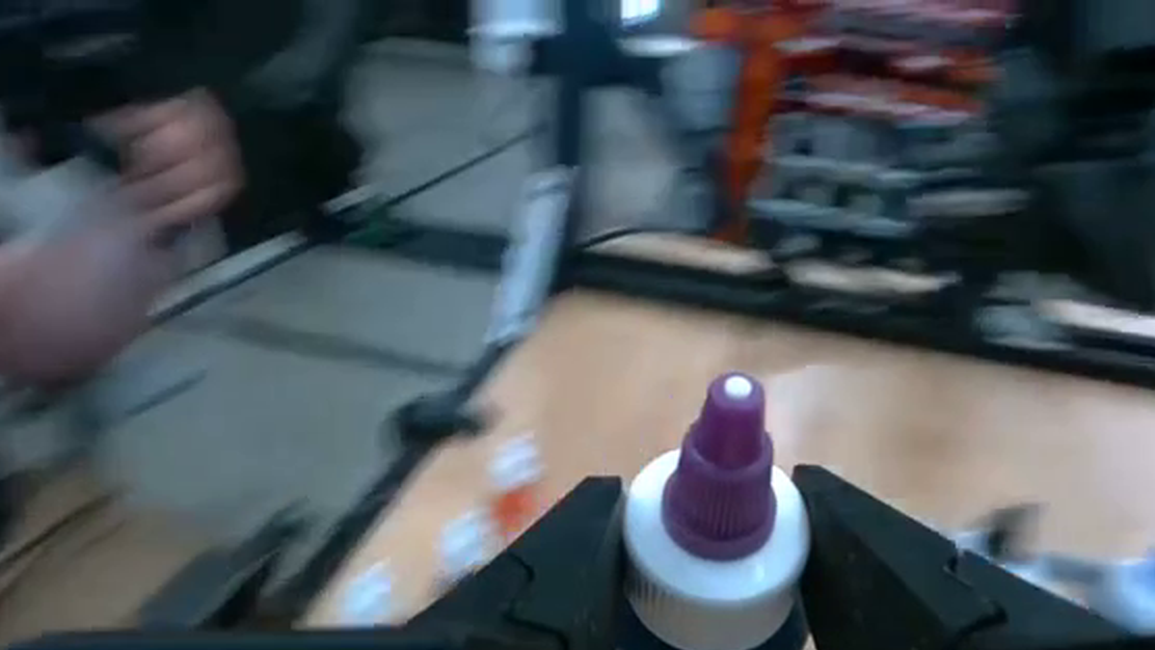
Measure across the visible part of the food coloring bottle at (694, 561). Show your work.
Physical size ≈ 2.3 cm
Edges: (628, 557), (800, 569)
Size in the image = √((800 - 628)² + (569 - 557)²) = 172 px
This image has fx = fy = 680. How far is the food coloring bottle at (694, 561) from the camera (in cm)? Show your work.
Depth = focal length × physical size / size in the image = 680 × 2.3 / 172 = 9.1 cm
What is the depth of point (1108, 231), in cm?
29.6
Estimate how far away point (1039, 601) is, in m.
0.064
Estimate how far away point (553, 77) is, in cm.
53.2
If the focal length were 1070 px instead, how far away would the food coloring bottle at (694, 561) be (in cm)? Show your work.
Depth = focal length × physical size / size in the image = 1070 × 2.3 / 172 = 14.3 cm
